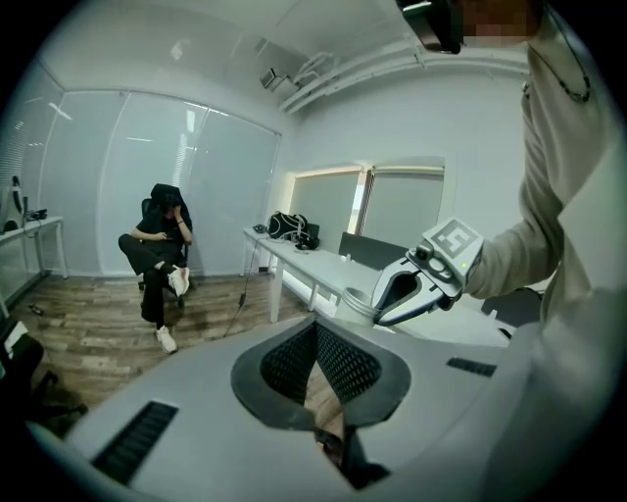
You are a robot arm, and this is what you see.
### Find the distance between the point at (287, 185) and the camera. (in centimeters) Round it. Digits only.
243

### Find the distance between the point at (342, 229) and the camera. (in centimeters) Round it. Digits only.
170

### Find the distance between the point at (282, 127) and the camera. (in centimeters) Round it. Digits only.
206

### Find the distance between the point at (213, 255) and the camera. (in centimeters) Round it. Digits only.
193

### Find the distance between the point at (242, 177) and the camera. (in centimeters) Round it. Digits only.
194

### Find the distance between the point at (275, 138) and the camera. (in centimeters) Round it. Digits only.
206

